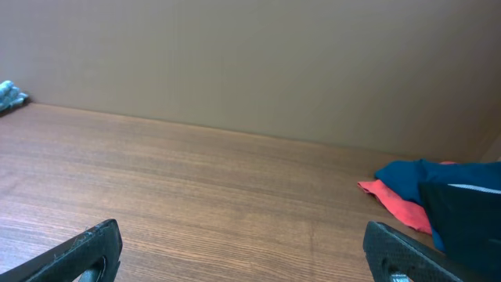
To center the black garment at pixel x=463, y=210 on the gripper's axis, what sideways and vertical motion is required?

Right 29.6 centimetres; down 16.1 centimetres.

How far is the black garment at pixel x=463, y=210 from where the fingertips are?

39.5 centimetres.

